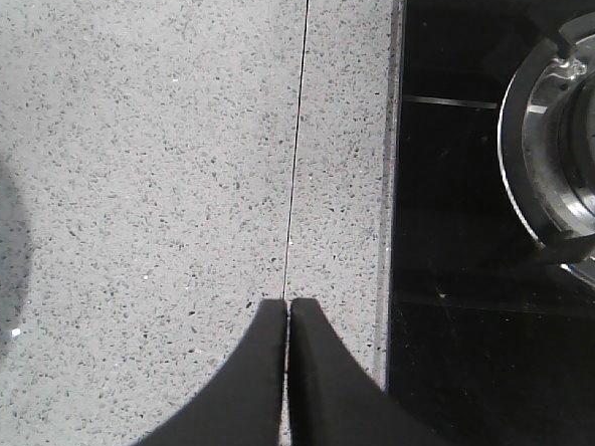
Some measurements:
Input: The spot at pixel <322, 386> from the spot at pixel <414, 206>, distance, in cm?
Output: 22.0 cm
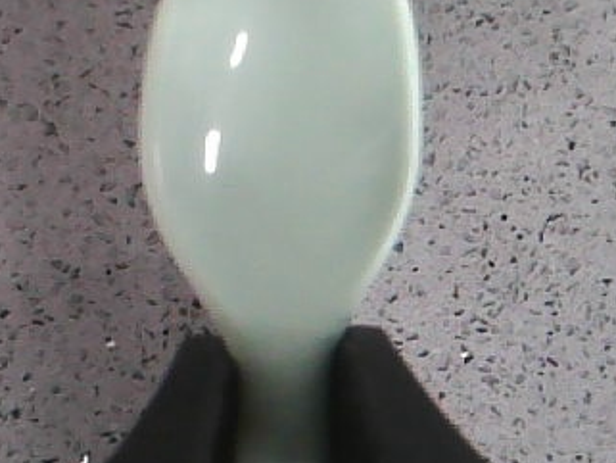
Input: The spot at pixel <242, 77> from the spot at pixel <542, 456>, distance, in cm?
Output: 12.9 cm
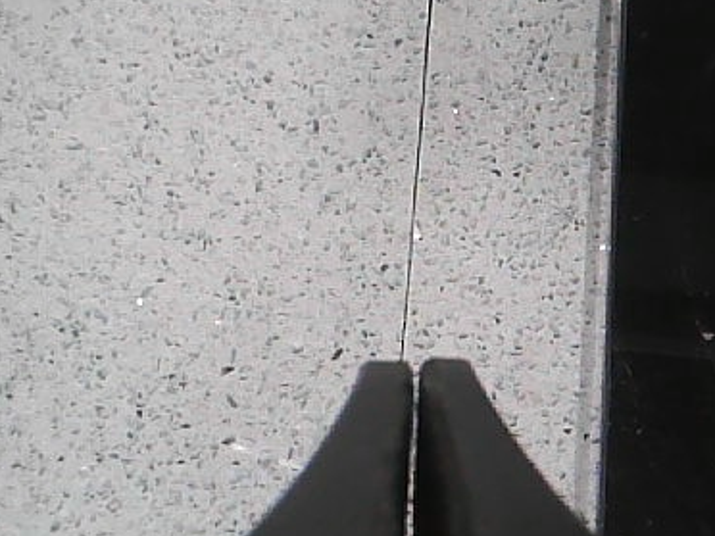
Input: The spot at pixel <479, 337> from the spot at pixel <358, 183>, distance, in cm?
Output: 5.7 cm
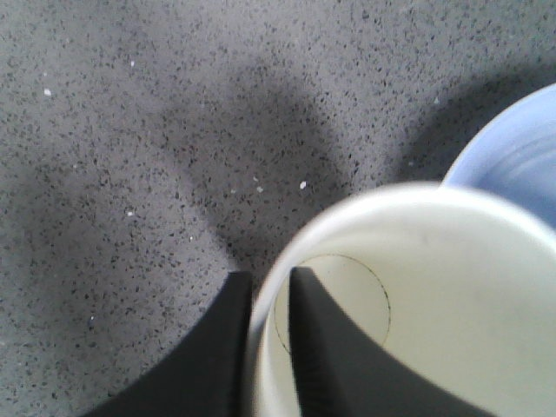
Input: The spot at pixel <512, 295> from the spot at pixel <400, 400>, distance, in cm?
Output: 7.5 cm
